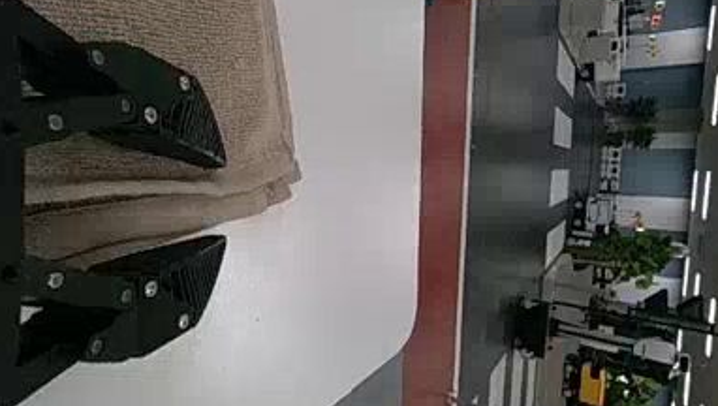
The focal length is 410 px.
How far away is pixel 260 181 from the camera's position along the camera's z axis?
0.237 metres

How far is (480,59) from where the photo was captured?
3.020 m

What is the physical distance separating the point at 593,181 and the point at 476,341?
366.11 inches

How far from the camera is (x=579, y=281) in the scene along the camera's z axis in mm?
7982

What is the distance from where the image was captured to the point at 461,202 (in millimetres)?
2917

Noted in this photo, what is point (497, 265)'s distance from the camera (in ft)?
12.485

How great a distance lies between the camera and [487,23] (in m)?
3.096

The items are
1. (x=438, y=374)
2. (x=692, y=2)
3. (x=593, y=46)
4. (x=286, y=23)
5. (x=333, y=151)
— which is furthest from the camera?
(x=692, y=2)

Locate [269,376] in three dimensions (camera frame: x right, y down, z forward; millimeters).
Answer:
(-56, 110, 259)

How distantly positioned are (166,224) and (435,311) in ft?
8.702

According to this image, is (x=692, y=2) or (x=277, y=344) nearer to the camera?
(x=277, y=344)

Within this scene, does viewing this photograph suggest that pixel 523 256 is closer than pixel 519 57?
No

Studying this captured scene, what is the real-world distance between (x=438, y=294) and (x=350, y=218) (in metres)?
2.510

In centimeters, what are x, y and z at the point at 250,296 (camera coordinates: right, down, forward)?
(-6.4, 5.5, 24.4)

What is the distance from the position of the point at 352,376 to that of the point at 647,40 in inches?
580.66

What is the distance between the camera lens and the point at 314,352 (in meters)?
0.296

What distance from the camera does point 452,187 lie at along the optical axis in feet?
9.024

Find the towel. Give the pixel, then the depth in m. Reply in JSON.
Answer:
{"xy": [187, 32], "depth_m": 0.195}
